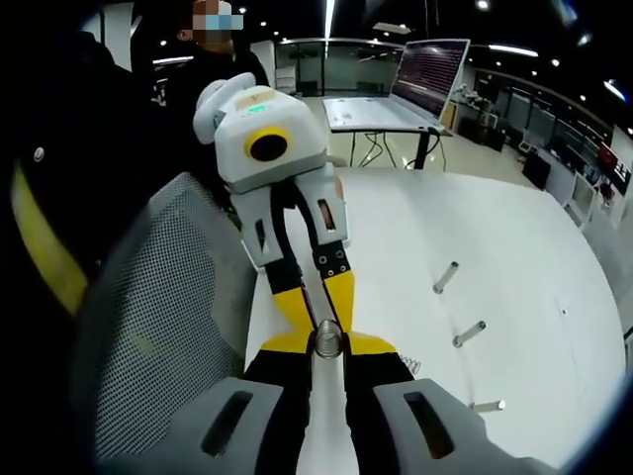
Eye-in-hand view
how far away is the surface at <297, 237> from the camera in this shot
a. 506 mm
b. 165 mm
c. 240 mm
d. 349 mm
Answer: d
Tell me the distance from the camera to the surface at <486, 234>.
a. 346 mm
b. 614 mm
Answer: a
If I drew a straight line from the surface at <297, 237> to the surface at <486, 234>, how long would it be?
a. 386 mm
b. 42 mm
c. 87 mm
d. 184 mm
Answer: a
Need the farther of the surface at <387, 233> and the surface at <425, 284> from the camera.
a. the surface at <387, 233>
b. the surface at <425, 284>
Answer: a
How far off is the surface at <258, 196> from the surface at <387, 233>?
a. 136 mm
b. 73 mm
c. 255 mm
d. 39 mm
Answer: c
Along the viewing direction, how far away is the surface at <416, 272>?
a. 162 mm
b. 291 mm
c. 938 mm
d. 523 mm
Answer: b
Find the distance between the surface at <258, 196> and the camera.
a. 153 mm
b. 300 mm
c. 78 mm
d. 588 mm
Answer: a
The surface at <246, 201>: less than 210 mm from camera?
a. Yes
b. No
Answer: a
